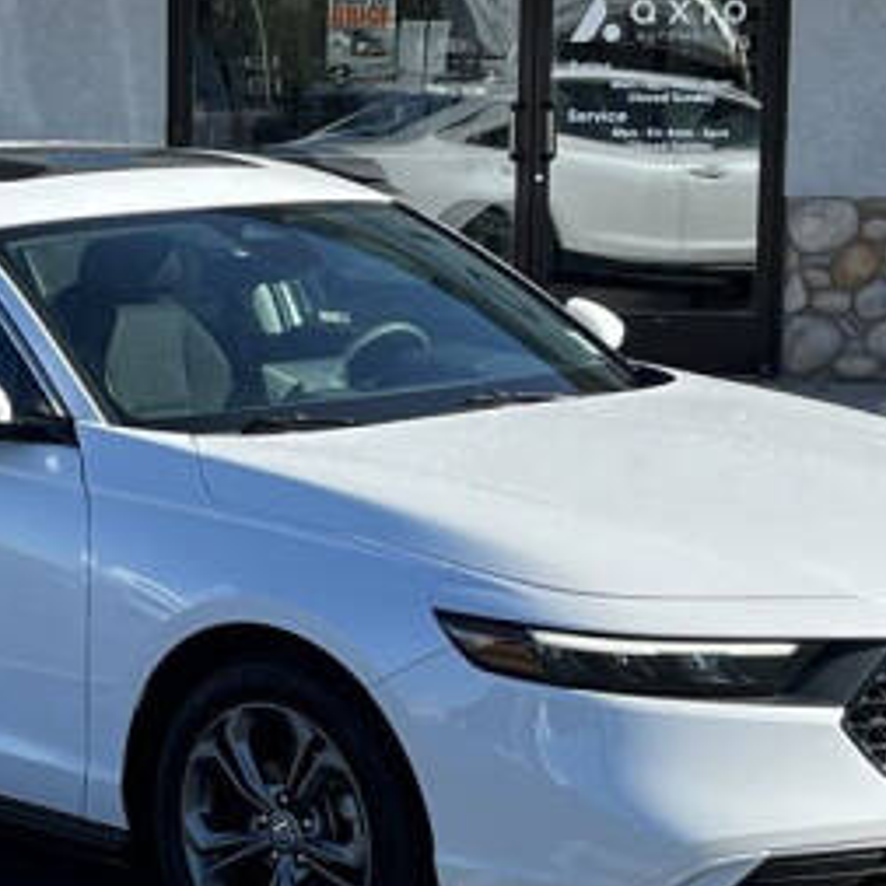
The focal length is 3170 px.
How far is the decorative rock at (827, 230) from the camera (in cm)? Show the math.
Opposite edges: (786, 226), (858, 226)
True size: about 32.1 cm
Size in the image = 858 - 786 = 72 px
Depth = focal length * true size / size in the image = 3170 * 32.1 / 72 = 1413.3 cm
